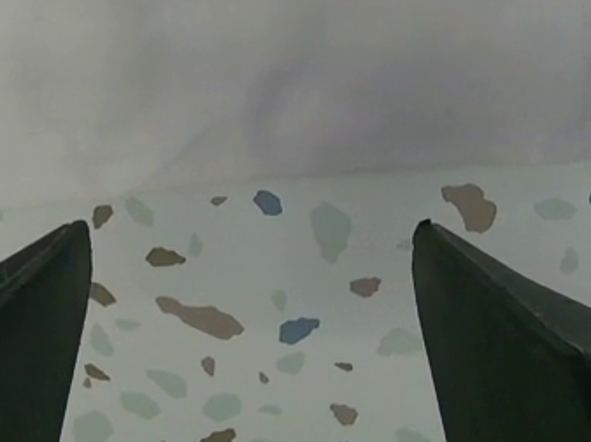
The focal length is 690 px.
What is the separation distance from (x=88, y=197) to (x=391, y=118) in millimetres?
100

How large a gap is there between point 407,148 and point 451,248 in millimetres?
82

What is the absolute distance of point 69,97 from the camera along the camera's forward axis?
20.5 cm

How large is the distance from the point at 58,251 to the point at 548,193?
14.4 centimetres

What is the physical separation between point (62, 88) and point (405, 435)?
170 millimetres

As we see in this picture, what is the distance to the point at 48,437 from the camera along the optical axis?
121mm

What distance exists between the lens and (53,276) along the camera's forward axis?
120 mm

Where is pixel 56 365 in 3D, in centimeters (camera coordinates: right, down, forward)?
(-4.3, 2.6, 12.3)

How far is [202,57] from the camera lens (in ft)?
0.64

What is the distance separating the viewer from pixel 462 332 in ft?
0.39

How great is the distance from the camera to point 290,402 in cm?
25.6

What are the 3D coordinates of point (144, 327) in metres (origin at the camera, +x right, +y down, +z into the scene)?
(-0.054, 0.037, 0.246)

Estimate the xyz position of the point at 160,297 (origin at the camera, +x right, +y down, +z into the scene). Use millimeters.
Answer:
(-47, 26, 239)

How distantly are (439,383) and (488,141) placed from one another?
9.0 cm

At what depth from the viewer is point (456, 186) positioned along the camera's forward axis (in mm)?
208

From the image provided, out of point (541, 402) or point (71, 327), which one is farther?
point (71, 327)

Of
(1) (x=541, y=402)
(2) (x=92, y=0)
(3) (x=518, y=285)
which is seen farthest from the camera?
(2) (x=92, y=0)

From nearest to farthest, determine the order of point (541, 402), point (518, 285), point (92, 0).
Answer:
point (541, 402) → point (518, 285) → point (92, 0)

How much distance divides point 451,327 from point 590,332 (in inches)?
1.38

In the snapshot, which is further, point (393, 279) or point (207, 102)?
point (393, 279)

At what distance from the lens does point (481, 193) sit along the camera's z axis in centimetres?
20.8

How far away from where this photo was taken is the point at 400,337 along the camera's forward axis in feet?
0.78

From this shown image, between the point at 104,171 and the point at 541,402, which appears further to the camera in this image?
the point at 104,171
